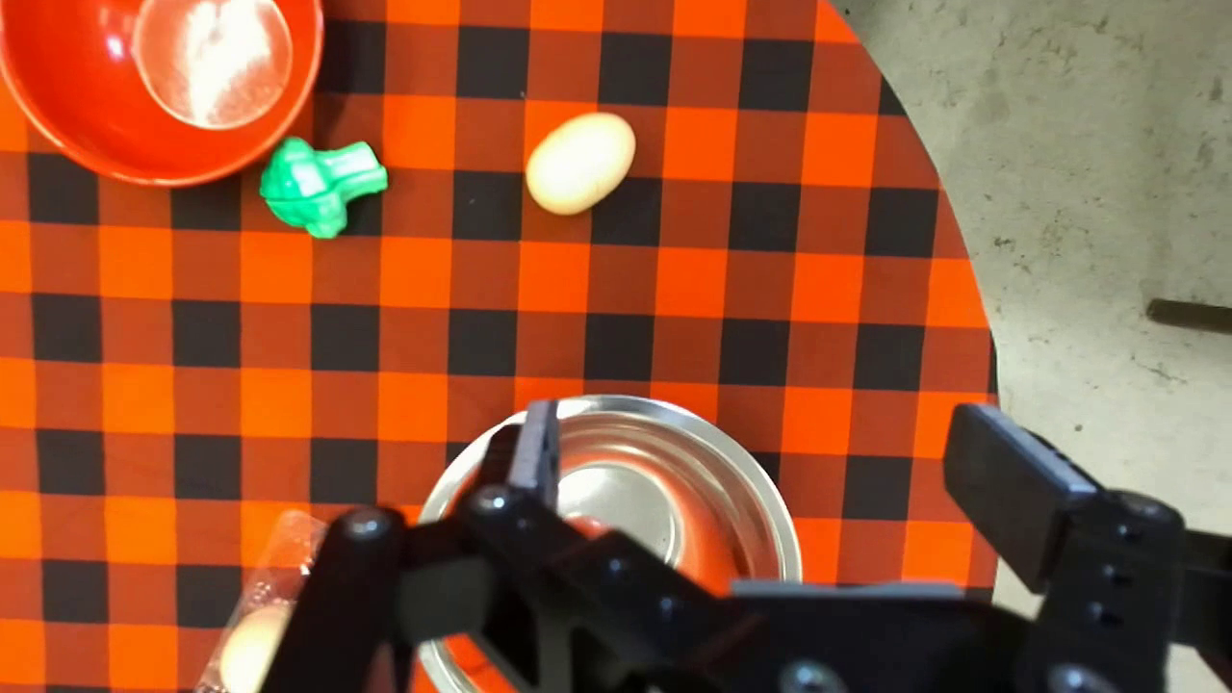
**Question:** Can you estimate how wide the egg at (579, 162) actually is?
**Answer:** 4 cm.

